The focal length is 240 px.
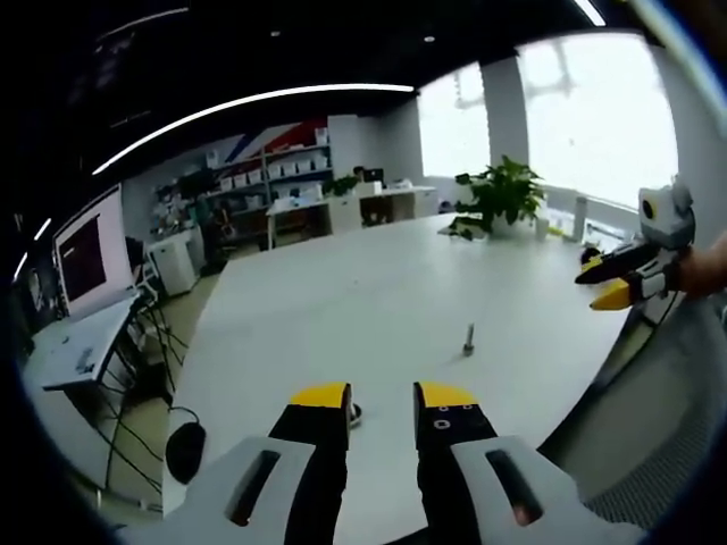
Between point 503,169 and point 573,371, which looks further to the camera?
point 503,169

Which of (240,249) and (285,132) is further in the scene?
(285,132)

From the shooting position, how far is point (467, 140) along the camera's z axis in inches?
117.18

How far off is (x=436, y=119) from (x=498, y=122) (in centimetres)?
145.8

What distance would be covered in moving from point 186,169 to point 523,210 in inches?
242.08

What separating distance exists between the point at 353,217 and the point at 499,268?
8.544 ft

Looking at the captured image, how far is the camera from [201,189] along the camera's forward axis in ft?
9.608

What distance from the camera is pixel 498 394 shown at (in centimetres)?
29.9

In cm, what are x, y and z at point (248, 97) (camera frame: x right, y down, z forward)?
(-246.8, -337.5, 304.7)

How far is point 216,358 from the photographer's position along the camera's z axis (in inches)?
16.26

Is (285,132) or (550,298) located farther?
(285,132)

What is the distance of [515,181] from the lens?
838 mm

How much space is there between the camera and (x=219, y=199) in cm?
427.2

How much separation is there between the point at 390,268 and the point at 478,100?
10.671ft

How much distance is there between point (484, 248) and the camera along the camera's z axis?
2.798 ft

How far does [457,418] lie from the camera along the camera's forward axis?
2.79 inches

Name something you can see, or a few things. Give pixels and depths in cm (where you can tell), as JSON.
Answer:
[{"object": "chair", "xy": [675, 433]}, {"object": "white table", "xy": [341, 307], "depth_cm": 57.4}, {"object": "potted plant", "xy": [500, 195], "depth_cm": 84.4}, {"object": "thin threaded stud", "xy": [468, 337], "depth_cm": 38.8}]

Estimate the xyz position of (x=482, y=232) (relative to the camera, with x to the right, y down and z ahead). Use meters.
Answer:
(0.415, -0.183, 0.906)
